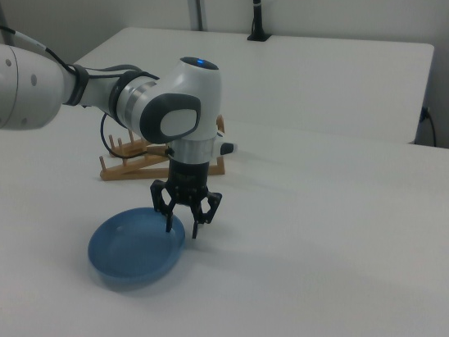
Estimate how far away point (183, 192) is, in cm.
94.2
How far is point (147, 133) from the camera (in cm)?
78.6
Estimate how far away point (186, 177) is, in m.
0.899
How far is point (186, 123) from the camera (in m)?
0.804
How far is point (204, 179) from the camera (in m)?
0.917
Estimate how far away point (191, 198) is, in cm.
93.3
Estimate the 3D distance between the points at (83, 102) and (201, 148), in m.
0.215
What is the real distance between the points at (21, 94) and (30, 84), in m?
0.018
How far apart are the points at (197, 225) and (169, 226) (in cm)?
5.9
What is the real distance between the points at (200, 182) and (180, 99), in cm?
19.0
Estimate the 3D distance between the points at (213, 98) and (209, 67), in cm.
5.4
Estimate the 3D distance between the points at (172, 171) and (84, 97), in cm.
21.3
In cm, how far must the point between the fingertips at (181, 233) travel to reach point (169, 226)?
2.9
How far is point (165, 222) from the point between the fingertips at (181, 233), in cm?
4.0
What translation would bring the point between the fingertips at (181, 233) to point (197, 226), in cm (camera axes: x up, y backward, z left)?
1.7, 2.5, -3.1
